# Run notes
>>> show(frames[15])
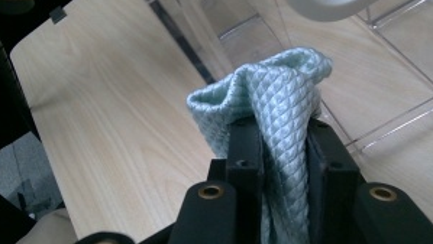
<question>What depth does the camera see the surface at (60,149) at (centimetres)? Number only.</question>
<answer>28.4</answer>
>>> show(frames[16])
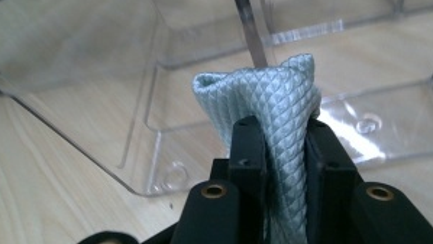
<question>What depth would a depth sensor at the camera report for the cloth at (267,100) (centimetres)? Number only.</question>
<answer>9.2</answer>
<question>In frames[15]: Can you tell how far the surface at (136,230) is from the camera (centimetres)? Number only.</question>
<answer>20.0</answer>
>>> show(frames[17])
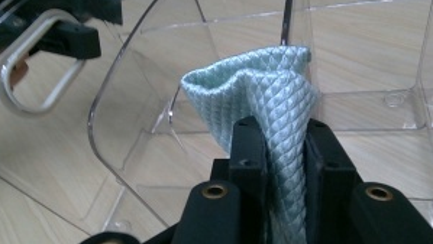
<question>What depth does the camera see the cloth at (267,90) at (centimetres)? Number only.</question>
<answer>9.0</answer>
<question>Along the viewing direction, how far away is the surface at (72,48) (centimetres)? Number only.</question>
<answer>21.9</answer>
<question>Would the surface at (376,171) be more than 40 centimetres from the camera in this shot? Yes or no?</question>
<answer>no</answer>
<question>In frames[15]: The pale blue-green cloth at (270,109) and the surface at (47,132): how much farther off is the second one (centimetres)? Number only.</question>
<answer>21.9</answer>
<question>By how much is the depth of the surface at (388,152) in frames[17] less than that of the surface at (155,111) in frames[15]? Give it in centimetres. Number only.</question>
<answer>4.1</answer>
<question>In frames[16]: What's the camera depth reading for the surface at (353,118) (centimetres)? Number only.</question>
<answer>15.7</answer>
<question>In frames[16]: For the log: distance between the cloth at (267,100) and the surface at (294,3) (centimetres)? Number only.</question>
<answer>17.0</answer>
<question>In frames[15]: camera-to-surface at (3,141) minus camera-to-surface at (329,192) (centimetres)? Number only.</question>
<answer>115.9</answer>
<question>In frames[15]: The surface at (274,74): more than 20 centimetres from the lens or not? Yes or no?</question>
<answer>no</answer>
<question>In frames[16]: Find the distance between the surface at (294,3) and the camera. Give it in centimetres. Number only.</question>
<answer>23.2</answer>
